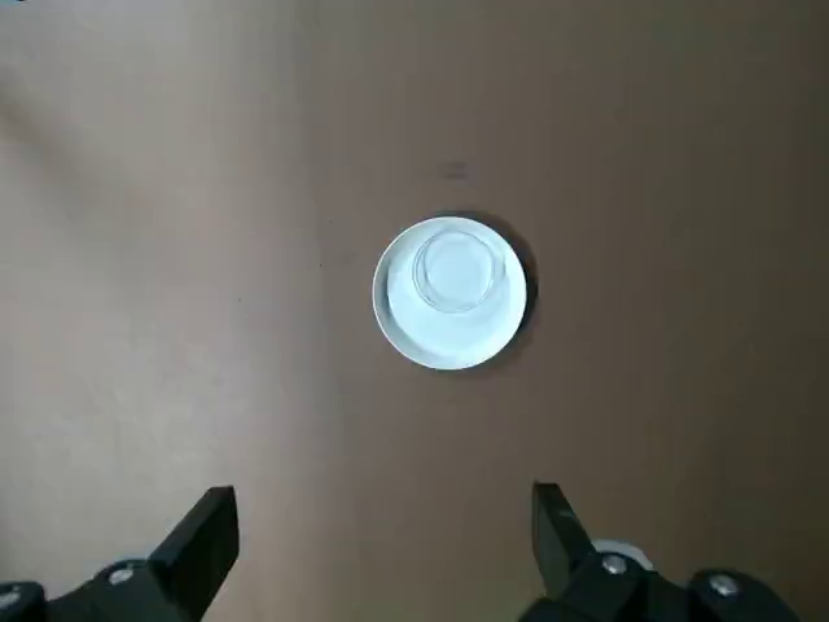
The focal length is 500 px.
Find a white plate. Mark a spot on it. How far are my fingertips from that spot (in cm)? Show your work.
Where the fingertips would meet: at (388, 489), depth: about 15.6 cm
White plate: at (450, 284), depth: about 61.8 cm
Forward = object depth - fingertip depth = 61.8 - 15.6 = 46.2 cm
Right of the fingertips: about 5.0 cm
Down from the fingertips: about -9.0 cm
Straight-line distance = sqrt(forward^2 + right^2 + down^2) = sqrt(46.2^2 + 5.0^2 + (-9.0)^2) = 47.3 cm
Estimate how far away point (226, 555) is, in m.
0.131
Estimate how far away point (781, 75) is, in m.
0.564
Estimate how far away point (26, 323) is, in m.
0.660
